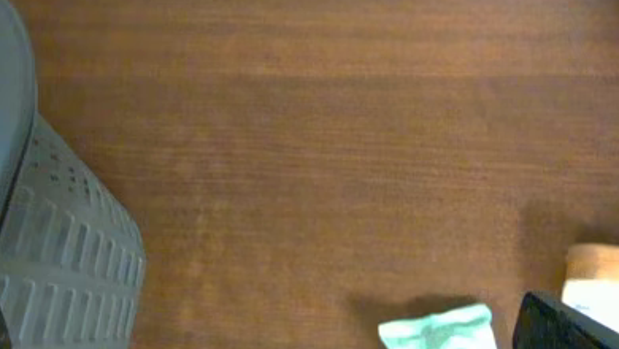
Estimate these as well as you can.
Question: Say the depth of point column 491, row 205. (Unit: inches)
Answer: approximately 17.3 inches

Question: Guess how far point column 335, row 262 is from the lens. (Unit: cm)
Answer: approximately 43.2 centimeters

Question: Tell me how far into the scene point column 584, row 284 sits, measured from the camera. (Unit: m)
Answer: approximately 0.382 meters

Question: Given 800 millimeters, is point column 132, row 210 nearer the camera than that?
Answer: yes

